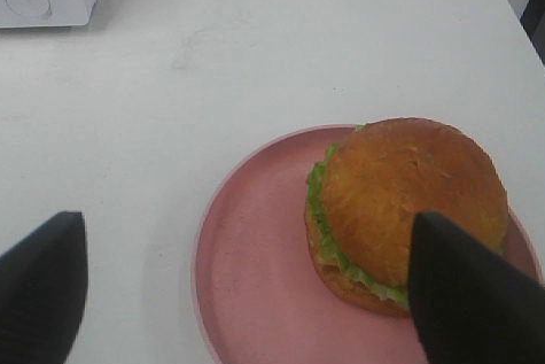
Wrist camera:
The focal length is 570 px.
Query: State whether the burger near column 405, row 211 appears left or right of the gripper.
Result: right
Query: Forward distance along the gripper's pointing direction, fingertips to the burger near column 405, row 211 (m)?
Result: 0.149 m
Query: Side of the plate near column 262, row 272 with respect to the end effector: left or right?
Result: right
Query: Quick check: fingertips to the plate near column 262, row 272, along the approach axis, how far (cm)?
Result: 20.4 cm
